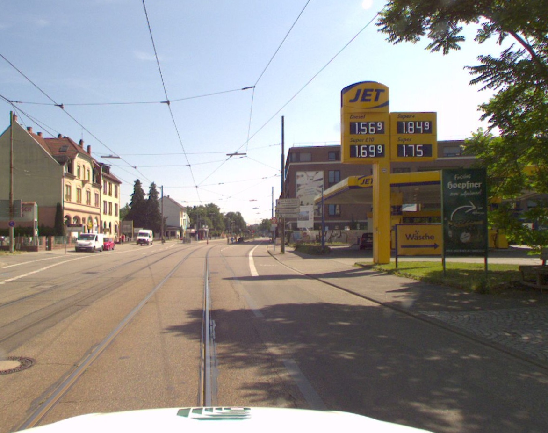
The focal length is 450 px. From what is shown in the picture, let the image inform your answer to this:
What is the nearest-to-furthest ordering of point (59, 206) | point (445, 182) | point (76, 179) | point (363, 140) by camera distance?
point (445, 182) < point (363, 140) < point (59, 206) < point (76, 179)

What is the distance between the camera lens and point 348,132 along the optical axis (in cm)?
2069

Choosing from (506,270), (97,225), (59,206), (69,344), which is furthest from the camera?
(97,225)

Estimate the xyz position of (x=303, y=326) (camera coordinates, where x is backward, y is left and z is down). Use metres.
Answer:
(-7.53, -0.41, 1.79)

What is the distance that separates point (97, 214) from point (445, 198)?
63.4 meters

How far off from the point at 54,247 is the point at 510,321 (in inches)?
1742

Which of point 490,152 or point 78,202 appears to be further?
point 78,202

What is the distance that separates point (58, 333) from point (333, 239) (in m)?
56.2

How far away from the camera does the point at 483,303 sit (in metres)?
10.0

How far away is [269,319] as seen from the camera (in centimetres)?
812

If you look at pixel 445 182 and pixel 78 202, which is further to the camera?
pixel 78 202

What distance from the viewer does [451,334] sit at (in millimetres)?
7291

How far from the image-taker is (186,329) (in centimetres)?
702

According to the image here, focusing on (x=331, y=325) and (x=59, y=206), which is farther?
(x=59, y=206)

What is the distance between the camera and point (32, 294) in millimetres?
10748

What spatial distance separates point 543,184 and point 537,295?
594cm

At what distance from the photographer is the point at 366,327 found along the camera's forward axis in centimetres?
755

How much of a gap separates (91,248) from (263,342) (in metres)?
40.5

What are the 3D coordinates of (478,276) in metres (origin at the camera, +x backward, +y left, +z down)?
(-14.26, -5.80, 1.77)

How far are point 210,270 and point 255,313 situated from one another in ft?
35.8

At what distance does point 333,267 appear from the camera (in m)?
21.5

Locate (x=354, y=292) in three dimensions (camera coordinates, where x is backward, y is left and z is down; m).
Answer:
(-12.55, -2.03, 2.02)

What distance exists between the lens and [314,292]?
12079 millimetres
